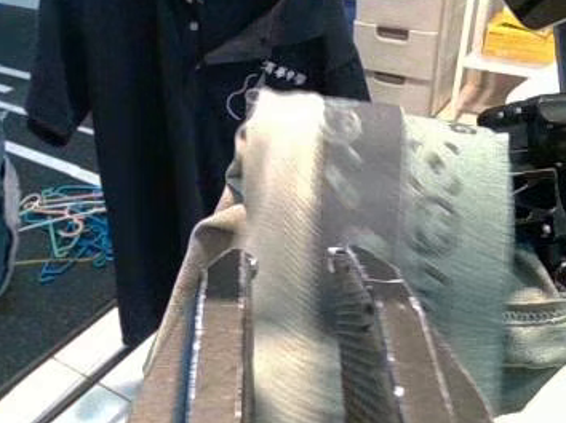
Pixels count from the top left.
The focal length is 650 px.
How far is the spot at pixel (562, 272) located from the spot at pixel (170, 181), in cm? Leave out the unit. 67.4
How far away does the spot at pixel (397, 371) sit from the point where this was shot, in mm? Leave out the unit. 78
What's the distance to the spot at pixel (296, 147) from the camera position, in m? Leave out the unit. 0.137
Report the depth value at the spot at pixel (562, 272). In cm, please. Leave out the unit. 18.6
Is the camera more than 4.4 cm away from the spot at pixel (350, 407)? Yes.
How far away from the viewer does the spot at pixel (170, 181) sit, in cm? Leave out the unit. 81.9
